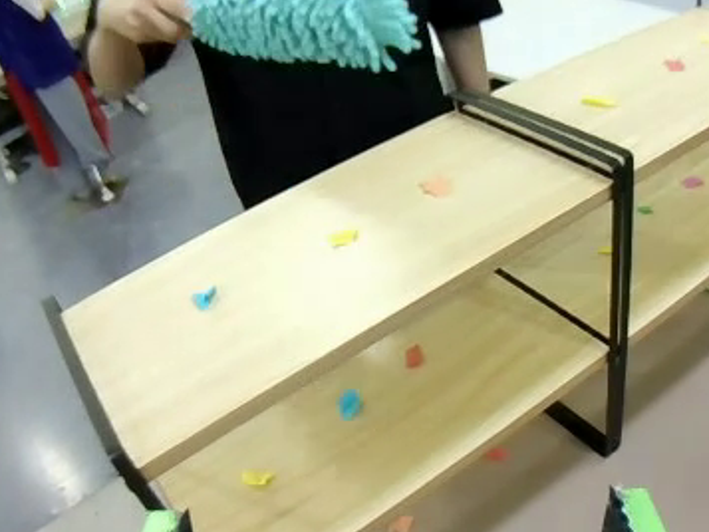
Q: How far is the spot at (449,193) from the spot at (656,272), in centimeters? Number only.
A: 28.4
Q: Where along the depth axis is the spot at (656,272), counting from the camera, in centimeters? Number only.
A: 69.7
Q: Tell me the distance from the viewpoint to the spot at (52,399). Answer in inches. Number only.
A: 86.1
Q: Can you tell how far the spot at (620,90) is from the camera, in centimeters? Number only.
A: 64.2
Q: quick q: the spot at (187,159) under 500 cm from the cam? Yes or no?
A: Yes
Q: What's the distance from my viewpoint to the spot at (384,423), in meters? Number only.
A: 0.615
